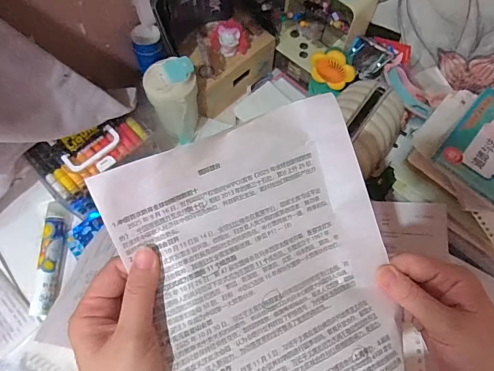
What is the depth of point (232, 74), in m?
0.689
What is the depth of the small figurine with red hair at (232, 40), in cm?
68.3
